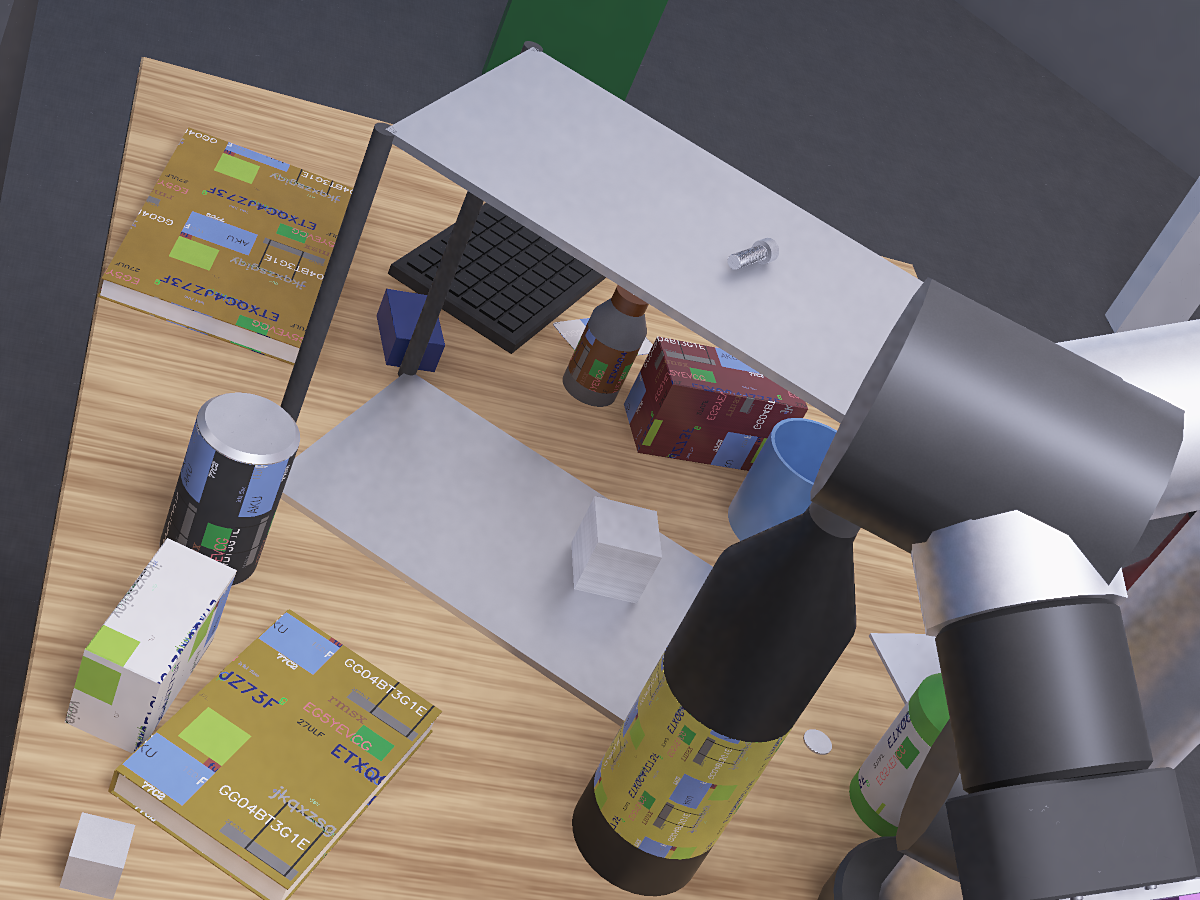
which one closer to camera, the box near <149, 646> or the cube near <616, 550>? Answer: The box
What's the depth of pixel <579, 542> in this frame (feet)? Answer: 4.2ft
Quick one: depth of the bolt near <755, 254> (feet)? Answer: 3.6ft
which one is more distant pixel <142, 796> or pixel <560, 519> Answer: Pixel <560, 519>
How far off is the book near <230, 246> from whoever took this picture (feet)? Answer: 4.6ft
